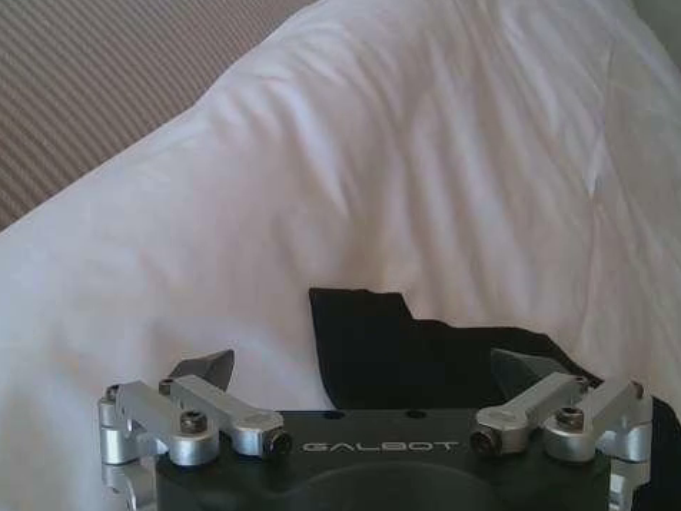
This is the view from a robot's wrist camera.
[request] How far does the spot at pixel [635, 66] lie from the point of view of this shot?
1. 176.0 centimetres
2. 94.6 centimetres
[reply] 2
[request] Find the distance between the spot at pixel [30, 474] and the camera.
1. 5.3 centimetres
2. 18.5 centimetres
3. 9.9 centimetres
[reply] 2
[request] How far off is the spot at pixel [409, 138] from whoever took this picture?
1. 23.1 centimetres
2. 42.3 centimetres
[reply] 2
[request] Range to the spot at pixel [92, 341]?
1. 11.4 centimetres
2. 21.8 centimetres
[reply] 2
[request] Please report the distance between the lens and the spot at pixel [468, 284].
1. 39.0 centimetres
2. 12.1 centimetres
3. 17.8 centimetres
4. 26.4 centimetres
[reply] 1
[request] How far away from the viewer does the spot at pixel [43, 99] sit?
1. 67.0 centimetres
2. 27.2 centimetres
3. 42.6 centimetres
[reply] 3
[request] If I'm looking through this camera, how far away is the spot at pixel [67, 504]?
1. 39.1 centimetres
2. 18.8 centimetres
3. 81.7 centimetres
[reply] 2
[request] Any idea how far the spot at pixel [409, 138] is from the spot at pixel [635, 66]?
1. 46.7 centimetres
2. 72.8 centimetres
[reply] 2
